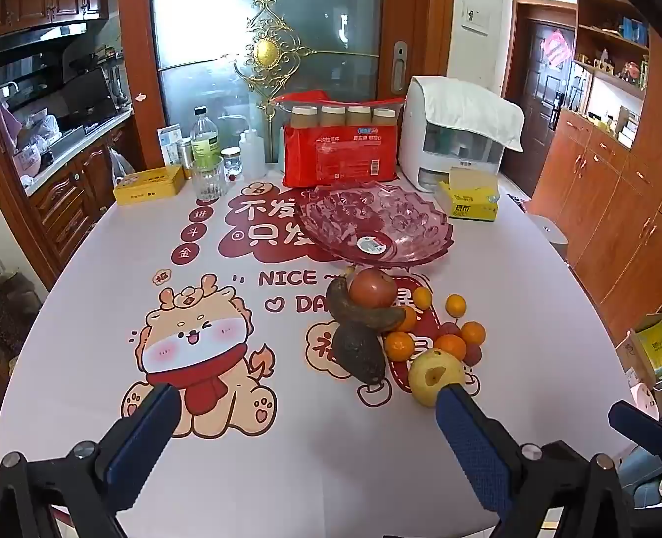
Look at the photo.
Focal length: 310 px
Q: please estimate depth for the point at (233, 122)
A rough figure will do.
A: Roughly 28 inches from the viewpoint.
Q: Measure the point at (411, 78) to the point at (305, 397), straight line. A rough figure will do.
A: approx 29 inches
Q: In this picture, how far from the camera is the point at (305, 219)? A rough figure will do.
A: Looks like 20 inches.
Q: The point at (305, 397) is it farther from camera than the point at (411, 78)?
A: no
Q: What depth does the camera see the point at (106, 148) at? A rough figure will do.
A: 58 inches from the camera.
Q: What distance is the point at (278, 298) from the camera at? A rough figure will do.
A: It's about 18 inches away.
